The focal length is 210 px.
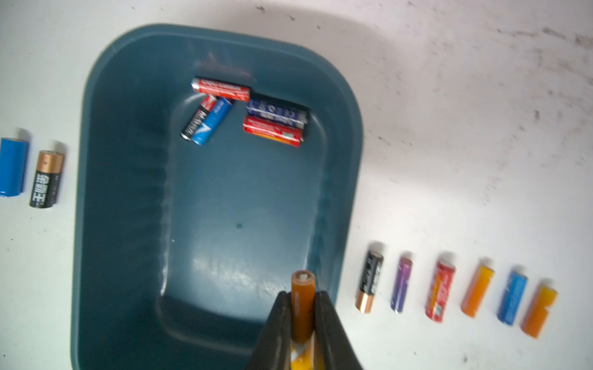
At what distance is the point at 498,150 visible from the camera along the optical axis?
17.5 cm

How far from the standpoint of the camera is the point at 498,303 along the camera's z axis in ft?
0.62

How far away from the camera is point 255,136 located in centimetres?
17.7

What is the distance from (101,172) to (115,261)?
0.06 meters

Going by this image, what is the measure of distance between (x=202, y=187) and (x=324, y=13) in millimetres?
168

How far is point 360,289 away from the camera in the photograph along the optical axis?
182mm

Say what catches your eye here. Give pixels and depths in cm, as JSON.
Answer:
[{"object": "table", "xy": [451, 159], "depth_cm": 17.7}, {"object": "storage box", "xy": [225, 208], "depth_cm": 18.5}, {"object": "orange battery", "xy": [302, 309], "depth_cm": 8.4}]

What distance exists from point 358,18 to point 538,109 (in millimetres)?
163

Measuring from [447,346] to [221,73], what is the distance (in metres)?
0.29

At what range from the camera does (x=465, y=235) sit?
0.601 ft

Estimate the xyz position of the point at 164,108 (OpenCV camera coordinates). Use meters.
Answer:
(-0.107, -0.058, 0.171)

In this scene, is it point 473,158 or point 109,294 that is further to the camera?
point 473,158

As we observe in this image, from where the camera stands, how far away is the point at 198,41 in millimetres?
121

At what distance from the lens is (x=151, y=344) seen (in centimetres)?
17.7

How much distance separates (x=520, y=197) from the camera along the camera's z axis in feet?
0.58

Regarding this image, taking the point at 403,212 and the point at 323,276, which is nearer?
the point at 323,276

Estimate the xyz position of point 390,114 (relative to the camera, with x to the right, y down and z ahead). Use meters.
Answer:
(0.079, -0.055, 0.175)

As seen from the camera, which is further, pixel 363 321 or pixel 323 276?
pixel 363 321
